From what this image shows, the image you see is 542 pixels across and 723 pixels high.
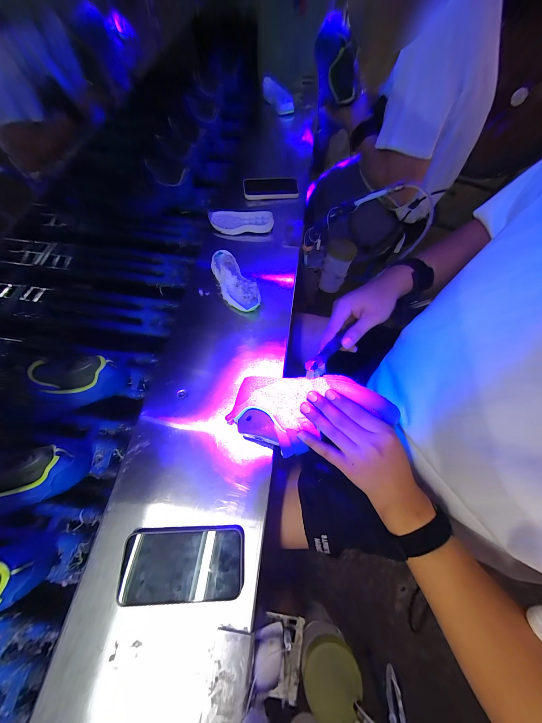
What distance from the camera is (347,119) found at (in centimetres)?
63.7

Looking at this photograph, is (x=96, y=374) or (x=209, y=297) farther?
(x=209, y=297)

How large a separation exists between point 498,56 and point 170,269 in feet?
2.649

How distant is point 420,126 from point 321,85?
0.969 ft

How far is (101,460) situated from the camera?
411 mm

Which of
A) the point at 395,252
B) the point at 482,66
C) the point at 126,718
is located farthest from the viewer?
the point at 395,252

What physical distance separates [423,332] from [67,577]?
637 mm

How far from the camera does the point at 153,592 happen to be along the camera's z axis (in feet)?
0.988

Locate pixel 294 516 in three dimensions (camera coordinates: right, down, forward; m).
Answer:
(0.046, 0.306, 0.456)

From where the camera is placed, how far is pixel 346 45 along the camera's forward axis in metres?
0.483

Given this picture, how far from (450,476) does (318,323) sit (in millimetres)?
457

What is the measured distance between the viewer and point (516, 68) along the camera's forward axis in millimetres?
955

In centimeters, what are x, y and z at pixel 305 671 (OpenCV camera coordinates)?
(4.6, 41.4, 30.9)

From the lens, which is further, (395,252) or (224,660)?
(395,252)

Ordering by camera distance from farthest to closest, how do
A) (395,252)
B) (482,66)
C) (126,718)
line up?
(395,252), (482,66), (126,718)

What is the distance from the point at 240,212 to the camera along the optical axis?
60.1cm

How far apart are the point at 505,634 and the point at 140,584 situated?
40.4cm

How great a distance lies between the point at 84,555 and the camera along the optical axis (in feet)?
1.183

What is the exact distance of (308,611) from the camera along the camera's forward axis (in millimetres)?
404

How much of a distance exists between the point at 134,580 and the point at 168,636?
81mm

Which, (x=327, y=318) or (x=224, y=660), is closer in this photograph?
(x=224, y=660)

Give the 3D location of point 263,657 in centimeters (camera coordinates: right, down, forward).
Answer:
(-1.0, 39.2, 30.6)

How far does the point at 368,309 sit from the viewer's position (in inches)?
13.65
